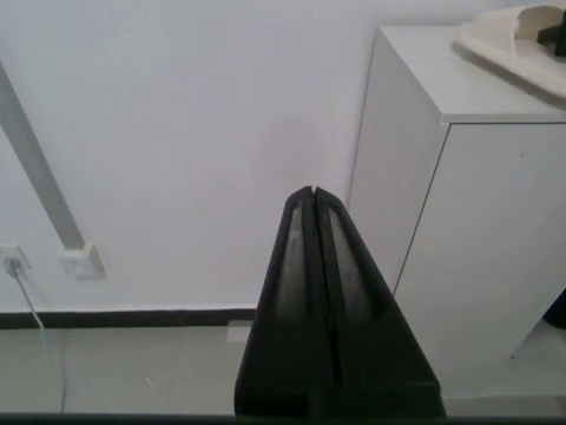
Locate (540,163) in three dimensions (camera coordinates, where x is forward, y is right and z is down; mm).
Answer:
(372, 249, -47)

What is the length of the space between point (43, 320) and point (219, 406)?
531 millimetres

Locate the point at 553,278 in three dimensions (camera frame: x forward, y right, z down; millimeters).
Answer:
(514, 363, 88)

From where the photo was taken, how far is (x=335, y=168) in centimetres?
72.9

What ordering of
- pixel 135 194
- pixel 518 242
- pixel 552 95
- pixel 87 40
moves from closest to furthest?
1. pixel 552 95
2. pixel 518 242
3. pixel 87 40
4. pixel 135 194

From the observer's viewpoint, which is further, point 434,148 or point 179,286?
point 179,286

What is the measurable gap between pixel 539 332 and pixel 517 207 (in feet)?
2.217

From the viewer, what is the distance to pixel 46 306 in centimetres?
99.4

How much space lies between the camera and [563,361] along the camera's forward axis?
0.866 m

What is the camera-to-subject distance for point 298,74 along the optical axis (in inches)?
23.95

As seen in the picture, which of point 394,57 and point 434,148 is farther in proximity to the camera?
point 394,57

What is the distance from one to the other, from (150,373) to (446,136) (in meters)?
0.918

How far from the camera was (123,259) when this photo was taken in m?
0.880

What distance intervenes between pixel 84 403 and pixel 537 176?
103.5 centimetres

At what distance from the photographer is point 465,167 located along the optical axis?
370mm

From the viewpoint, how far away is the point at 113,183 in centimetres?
73.3

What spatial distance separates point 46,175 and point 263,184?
15.66 inches

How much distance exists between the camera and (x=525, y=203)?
40.7 cm

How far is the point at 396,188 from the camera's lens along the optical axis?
19.26 inches

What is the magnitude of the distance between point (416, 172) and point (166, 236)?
1.912 ft

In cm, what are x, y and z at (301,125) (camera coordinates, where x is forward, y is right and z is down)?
(66.6, 3.1, -14.8)

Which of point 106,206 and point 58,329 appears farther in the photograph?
point 58,329

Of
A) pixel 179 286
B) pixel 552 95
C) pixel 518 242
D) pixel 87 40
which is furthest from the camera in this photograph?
pixel 179 286
